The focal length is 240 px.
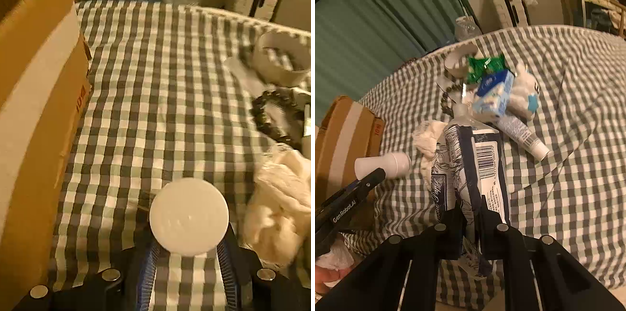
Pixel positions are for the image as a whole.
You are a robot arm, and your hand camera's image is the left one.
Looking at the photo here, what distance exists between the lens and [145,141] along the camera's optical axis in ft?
0.744

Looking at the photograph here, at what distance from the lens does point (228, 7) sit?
4.685 ft

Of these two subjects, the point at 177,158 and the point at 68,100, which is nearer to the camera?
the point at 68,100

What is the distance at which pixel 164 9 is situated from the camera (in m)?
0.302

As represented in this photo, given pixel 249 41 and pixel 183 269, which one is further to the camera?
pixel 249 41

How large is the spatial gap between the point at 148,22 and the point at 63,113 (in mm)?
208

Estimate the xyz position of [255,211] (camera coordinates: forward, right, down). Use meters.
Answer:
(0.172, 0.077, 0.044)

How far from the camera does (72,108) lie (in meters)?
0.189

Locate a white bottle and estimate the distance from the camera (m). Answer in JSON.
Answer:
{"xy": [189, 222], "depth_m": 0.088}

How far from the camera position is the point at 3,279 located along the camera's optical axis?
0.092 m

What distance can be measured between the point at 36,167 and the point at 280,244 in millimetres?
178

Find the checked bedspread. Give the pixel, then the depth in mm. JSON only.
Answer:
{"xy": [156, 88], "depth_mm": 255}

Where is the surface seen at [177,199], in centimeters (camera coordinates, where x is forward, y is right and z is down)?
(9.2, 0.8, 1.7)

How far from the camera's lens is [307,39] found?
0.931 feet

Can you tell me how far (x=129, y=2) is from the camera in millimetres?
321

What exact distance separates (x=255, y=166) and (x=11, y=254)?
0.673ft

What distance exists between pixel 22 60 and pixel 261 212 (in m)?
0.188

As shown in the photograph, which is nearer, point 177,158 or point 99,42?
point 177,158

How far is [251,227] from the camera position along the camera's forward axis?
0.171m
